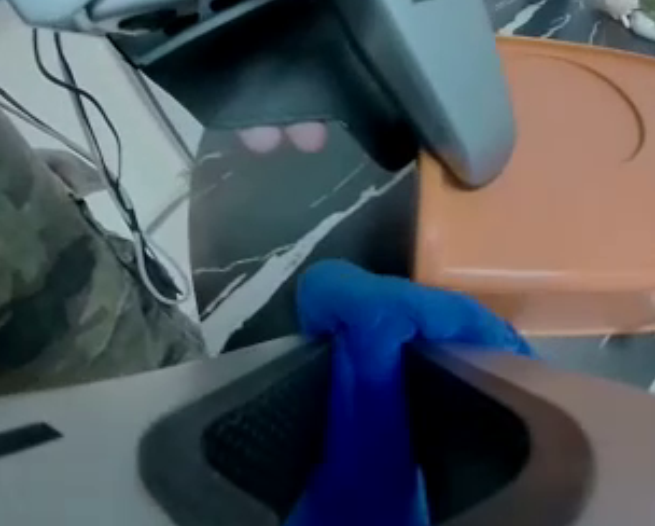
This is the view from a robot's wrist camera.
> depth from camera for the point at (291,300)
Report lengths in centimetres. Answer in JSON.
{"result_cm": 17.4}
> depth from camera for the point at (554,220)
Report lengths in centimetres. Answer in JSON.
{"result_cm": 9.2}
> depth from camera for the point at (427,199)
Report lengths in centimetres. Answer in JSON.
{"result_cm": 9.6}
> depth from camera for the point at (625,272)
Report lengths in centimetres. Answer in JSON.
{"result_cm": 8.1}
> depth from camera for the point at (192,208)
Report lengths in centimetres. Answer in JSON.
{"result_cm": 21.0}
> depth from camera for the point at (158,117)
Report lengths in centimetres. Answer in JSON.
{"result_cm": 78.4}
